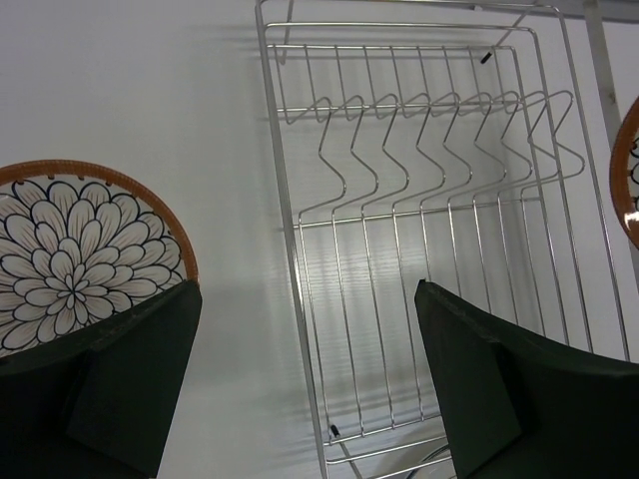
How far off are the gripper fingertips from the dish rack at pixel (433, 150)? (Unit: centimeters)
31.8 cm
